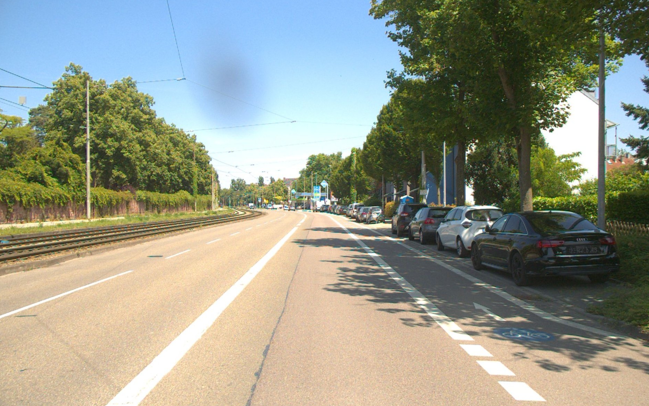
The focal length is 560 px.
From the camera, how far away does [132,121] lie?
76129 mm

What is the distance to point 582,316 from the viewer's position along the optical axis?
859 centimetres

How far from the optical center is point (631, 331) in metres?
7.47

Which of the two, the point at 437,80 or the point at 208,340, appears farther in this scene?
the point at 437,80

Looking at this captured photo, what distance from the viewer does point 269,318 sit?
7.65 m

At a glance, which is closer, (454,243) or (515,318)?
(515,318)

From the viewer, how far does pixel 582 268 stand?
1046 centimetres

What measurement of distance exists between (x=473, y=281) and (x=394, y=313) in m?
4.54

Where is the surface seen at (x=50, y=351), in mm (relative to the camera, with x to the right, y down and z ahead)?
(-2933, 1516, 6036)

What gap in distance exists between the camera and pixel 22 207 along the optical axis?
37.9m

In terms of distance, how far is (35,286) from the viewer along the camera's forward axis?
11.3 m

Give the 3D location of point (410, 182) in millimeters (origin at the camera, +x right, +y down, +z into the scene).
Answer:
(8889, -2065, 57870)

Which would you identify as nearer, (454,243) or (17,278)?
(17,278)

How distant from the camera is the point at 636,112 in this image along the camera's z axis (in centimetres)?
3782

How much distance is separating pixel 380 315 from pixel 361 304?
87 cm

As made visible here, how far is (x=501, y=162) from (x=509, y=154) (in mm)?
913

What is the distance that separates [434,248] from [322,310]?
13611 millimetres

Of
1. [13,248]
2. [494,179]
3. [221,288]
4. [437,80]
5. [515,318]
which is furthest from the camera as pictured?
[494,179]

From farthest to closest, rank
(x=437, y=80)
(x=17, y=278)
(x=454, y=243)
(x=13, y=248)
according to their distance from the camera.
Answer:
(x=437, y=80), (x=13, y=248), (x=454, y=243), (x=17, y=278)

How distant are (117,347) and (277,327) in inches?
75.8

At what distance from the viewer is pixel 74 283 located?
38.6 ft

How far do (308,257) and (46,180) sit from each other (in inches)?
1306

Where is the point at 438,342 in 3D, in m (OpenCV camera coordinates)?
(1.33, 1.54, 6.52)
